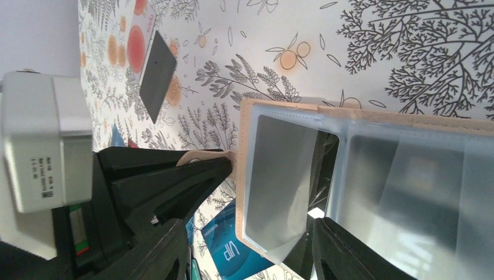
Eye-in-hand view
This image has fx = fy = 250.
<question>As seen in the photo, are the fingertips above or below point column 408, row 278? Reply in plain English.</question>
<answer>The fingertips appear above point column 408, row 278 in the photo.</answer>
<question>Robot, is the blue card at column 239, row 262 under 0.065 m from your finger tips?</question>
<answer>No.</answer>
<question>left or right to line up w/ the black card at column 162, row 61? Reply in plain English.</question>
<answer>Left.</answer>
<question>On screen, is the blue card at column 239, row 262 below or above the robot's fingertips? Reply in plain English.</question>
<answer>The blue card at column 239, row 262 appears below the robot's fingertips in the photo.</answer>
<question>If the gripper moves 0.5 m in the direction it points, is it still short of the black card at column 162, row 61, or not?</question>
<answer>No.</answer>
